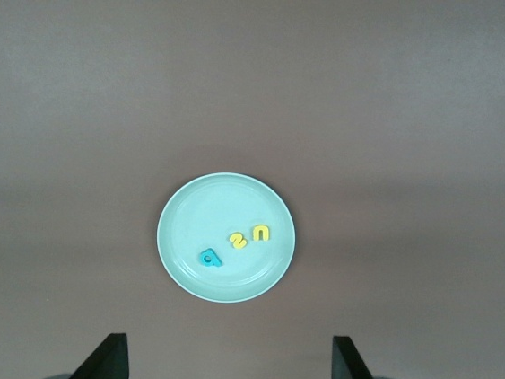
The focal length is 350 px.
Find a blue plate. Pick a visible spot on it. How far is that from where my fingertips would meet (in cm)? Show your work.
Where the fingertips would meet: pixel (233, 343), depth: about 16.4 cm
Blue plate: pixel (227, 233), depth: about 51.7 cm
Ahead = object depth - fingertip depth = 51.7 - 16.4 = 35.3 cm
Right of the fingertips: about -3.2 cm
Down from the fingertips: about -3.5 cm
Total distance = sqrt(ahead^2 + right^2 + down^2) = sqrt(35.3^2 + (-3.2)^2 + (-3.5)^2) = 35.6 cm
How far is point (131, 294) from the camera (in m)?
0.545
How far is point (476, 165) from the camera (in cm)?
49.9
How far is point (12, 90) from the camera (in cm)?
45.6
